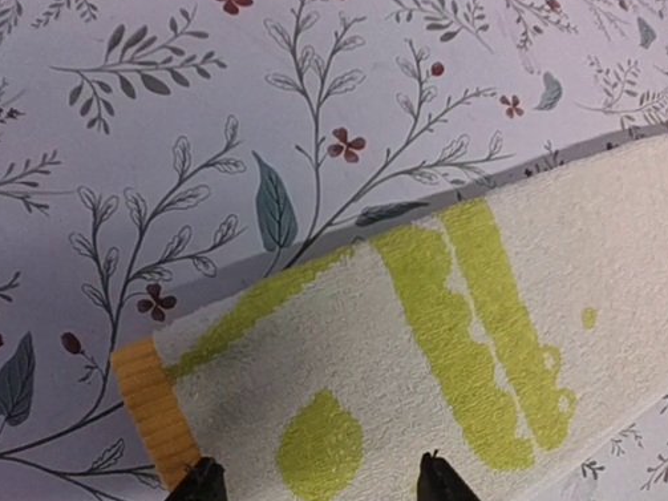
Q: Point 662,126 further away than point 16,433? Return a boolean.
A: True
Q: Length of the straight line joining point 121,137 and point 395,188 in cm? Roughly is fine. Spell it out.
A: Ten centimetres.
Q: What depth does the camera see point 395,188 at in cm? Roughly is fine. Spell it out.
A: Seventeen centimetres.
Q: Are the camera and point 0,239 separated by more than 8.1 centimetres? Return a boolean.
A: True
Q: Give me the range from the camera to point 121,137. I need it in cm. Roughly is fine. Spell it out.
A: Fourteen centimetres.
